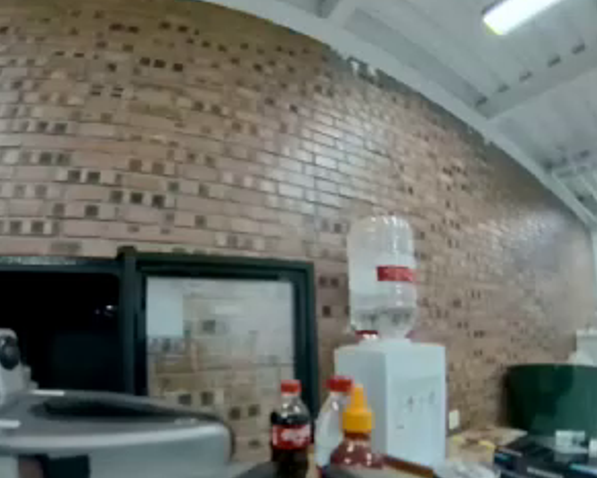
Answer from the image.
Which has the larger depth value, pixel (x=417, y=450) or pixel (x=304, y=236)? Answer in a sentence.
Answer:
Between pixel (x=304, y=236) and pixel (x=417, y=450), the one that lies farther from the camera is pixel (x=304, y=236).
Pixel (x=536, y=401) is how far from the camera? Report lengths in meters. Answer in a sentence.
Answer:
The distance from the camera to pixel (x=536, y=401) comes out to 1.44 m.
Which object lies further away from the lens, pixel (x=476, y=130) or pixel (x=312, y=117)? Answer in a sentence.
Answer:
Comparing how far pixel (x=476, y=130) and pixel (x=312, y=117) are from the camera, the farther is pixel (x=476, y=130).
